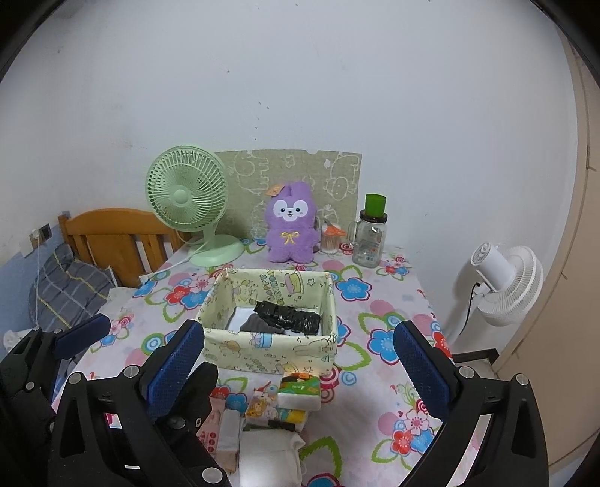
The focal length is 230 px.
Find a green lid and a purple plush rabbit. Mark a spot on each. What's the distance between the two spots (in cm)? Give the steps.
Green lid: at (374, 202), depth ≈ 53.0 cm
Purple plush rabbit: at (292, 237), depth ≈ 59.3 cm
Gap across the image ≈ 21.5 cm
Depth gap = 59.3 - 53.0 = 6.3 cm
Distance = √(gap across the image² + depth gap²) = √(21.5² + 6.3²) = 22.4 cm
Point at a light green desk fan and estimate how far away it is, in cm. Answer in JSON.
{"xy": [186, 183], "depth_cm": 45.0}
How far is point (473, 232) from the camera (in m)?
0.649
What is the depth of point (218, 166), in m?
0.460
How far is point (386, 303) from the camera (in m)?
0.472
